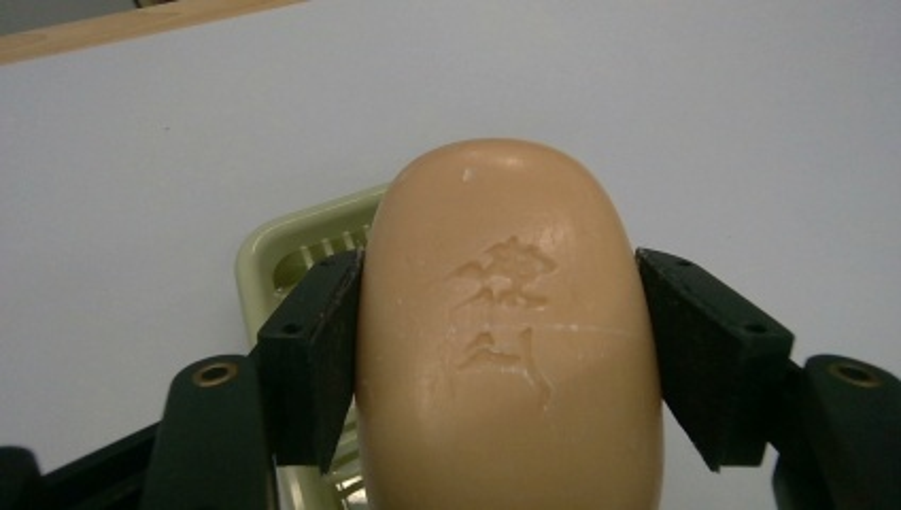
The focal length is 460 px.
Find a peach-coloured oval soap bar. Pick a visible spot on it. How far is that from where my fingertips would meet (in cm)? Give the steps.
Where the fingertips would meet: pixel (490, 285), depth ≈ 11.4 cm
Peach-coloured oval soap bar: pixel (508, 389), depth ≈ 7.1 cm
Forward = object depth − fingertip depth = 7.1 − 11.4 = -4.3 cm
Right of the fingertips ≈ -0.1 cm
Down from the fingertips ≈ 1.3 cm
Distance = √(forward² + right² + down²) = √((-4.3)² + (-0.1)² + 1.3²) = 4.5 cm
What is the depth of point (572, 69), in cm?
27.6
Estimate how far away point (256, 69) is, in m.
0.273
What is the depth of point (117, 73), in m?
0.269
